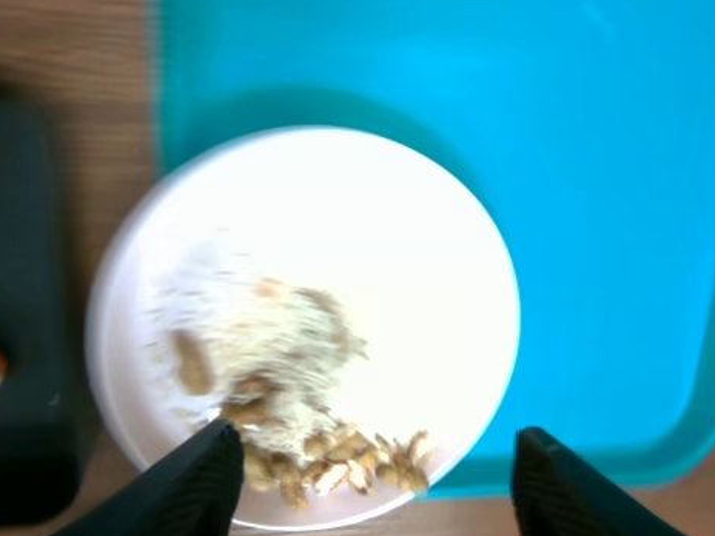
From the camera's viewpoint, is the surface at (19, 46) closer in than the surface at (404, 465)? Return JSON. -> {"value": true}
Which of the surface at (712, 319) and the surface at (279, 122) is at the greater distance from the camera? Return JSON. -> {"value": "surface at (712, 319)"}
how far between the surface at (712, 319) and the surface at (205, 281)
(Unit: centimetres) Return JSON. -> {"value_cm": 27.4}
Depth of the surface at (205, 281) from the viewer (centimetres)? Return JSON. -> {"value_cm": 22.2}
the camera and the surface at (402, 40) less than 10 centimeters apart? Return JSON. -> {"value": false}
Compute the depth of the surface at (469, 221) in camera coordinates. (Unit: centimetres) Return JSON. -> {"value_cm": 22.6}
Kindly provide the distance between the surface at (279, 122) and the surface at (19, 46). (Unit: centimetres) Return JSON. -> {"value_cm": 10.8}
